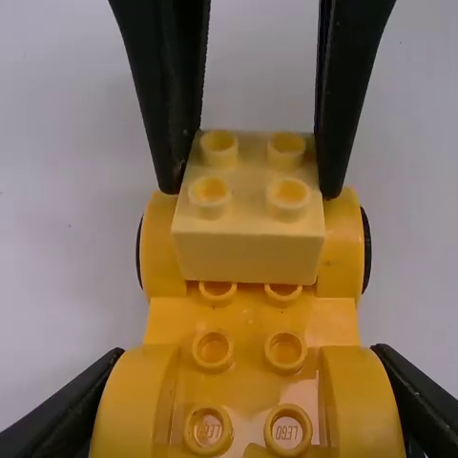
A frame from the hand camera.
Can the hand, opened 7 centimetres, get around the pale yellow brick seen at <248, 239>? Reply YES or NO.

YES

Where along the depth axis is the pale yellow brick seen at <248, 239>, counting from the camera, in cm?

7.8

